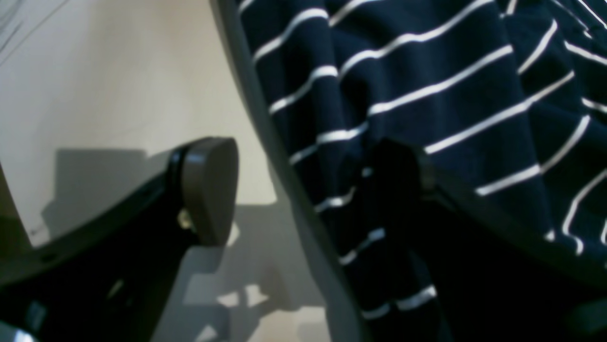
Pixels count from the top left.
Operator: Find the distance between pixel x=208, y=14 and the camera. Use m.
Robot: ~0.154 meters
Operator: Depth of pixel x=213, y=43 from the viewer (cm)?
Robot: ~15.3 centimeters
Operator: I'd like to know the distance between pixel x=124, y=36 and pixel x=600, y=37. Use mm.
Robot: ~255 millimeters
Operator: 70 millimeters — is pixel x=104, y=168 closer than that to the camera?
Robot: no
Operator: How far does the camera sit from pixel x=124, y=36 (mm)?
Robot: ~156 millimeters
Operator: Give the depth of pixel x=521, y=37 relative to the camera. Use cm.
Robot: ~11.9 centimeters
